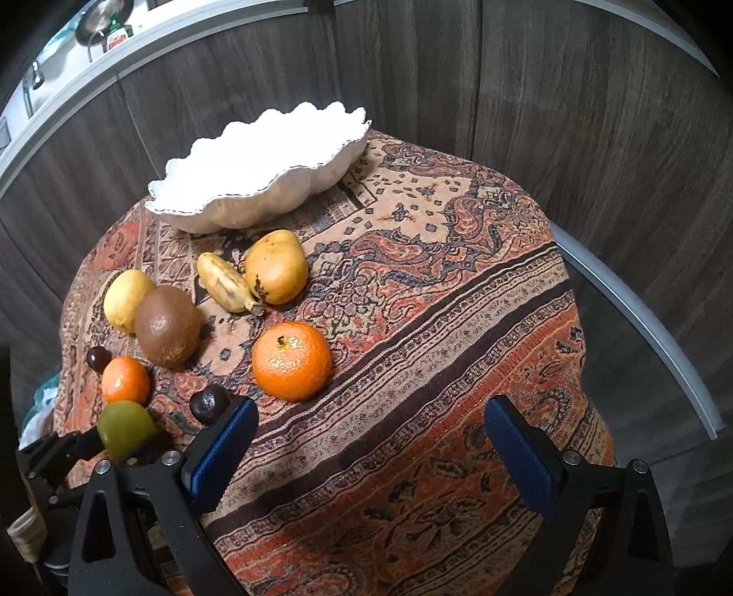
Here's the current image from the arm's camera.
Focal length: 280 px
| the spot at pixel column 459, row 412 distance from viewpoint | 15.4 cm. |
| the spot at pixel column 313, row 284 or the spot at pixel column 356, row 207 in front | The spot at pixel column 313, row 284. |
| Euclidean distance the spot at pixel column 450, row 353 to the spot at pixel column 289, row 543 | 15.3 cm. |
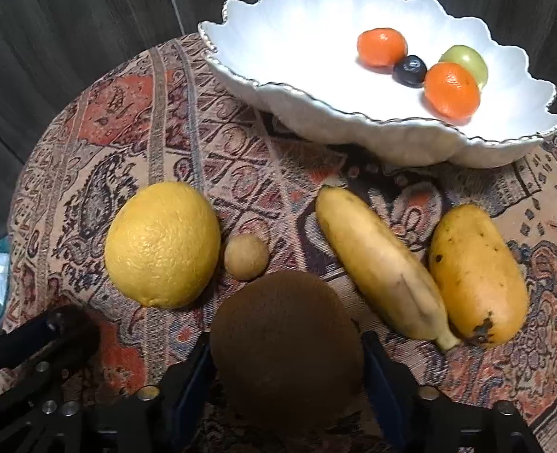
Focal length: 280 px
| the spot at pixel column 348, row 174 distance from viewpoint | 17.2 cm. |
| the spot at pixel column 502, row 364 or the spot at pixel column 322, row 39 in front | The spot at pixel column 502, row 364. |
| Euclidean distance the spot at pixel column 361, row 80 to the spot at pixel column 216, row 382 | 24.5 cm. |
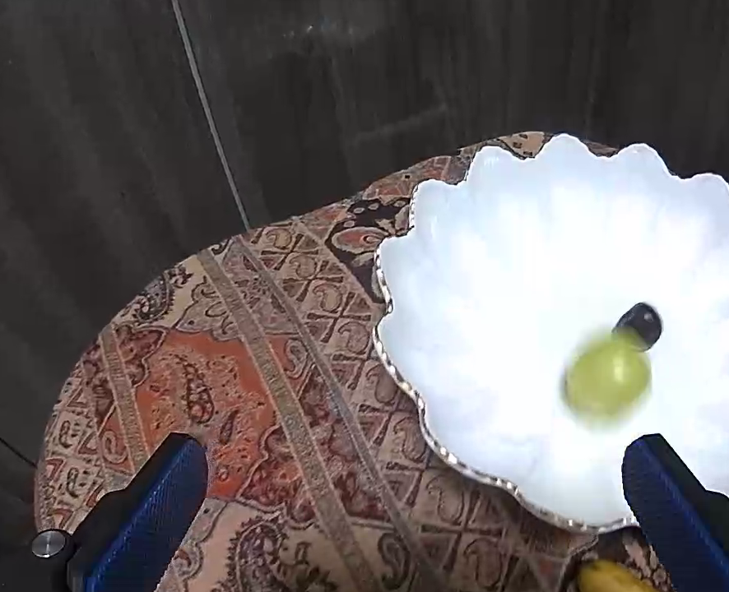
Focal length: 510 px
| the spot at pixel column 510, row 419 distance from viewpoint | 27.3 cm. |
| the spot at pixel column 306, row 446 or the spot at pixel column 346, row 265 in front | The spot at pixel column 306, row 446. |
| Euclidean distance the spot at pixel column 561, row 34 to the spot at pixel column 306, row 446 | 48.4 cm. |
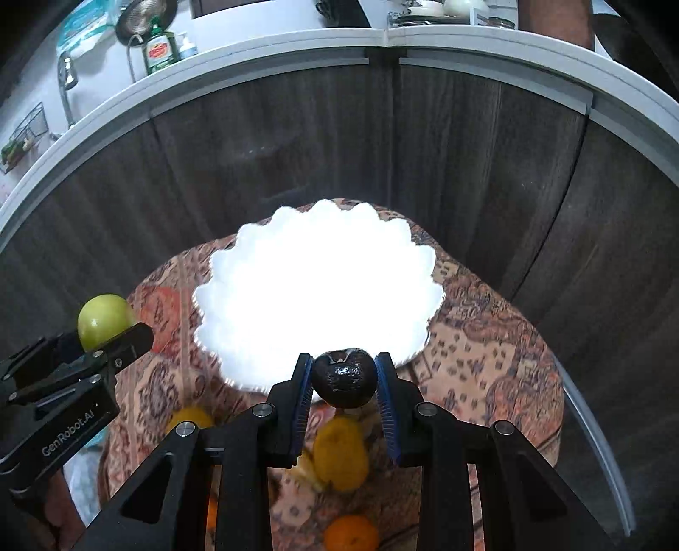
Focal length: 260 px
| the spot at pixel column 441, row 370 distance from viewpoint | 26.4 cm. |
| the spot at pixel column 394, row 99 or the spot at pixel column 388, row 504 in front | The spot at pixel column 388, row 504. |
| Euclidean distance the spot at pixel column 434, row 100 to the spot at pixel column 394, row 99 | 12.7 cm. |
